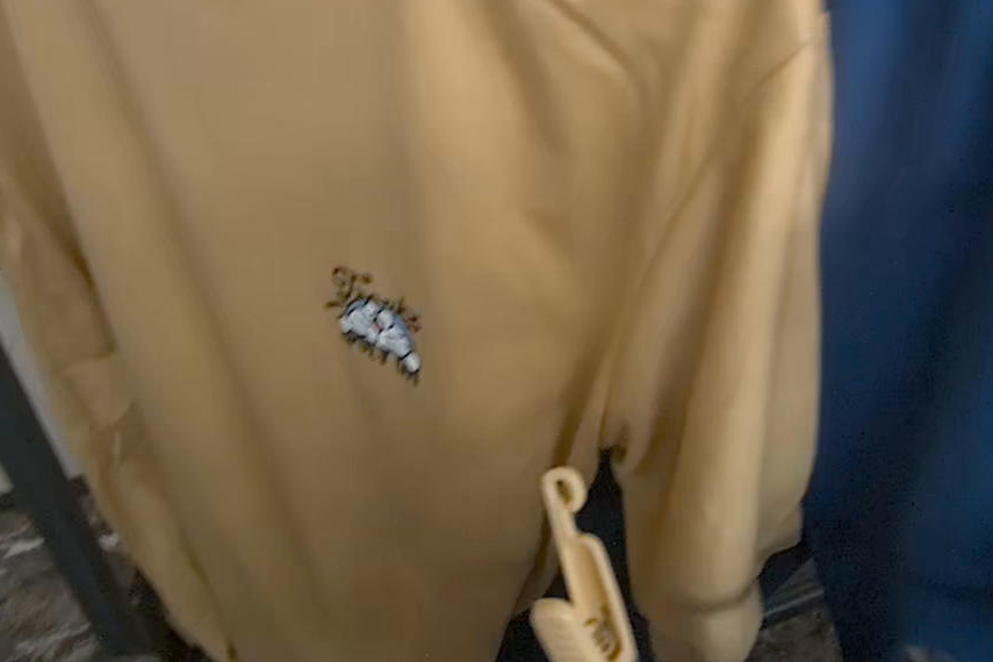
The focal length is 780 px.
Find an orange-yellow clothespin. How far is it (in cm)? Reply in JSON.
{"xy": [585, 633], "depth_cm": 20.6}
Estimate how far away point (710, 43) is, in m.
0.194
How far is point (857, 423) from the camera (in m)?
0.269
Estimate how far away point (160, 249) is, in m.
0.326
